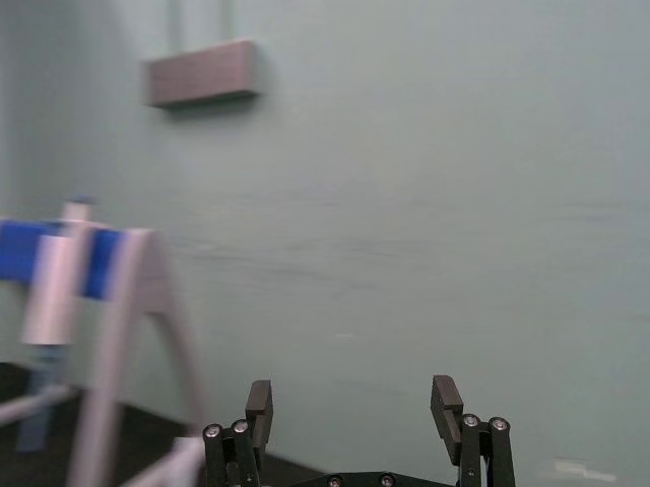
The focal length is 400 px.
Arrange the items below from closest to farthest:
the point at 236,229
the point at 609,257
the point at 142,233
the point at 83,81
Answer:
the point at 142,233 → the point at 609,257 → the point at 236,229 → the point at 83,81

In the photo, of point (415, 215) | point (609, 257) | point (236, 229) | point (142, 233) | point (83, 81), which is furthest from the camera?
point (83, 81)

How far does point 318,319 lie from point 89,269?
409mm

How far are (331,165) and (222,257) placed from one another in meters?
0.30

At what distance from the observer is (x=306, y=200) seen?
27.86 inches

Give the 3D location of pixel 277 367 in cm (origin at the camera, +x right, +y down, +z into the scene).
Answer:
(-10.0, 23.0, 77.9)

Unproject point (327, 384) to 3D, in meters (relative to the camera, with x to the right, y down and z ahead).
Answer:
(-0.003, 0.246, 0.733)

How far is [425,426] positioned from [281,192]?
472 millimetres

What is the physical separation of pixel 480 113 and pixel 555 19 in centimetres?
14.0

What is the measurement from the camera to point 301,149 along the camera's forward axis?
0.70m

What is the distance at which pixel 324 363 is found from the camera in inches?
28.74

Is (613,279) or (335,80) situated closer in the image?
(613,279)

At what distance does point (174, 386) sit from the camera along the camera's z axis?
0.91 meters

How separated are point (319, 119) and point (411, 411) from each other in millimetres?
517

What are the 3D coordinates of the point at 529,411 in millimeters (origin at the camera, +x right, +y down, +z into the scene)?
(295, 238, 584)

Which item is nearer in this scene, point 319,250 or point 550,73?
point 550,73

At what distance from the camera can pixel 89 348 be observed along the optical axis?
40.45 inches

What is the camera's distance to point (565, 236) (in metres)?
0.54

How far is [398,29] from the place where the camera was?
23.75 inches

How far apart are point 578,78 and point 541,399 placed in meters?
0.44

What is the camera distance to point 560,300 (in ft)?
1.80

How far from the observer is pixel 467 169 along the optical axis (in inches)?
22.98
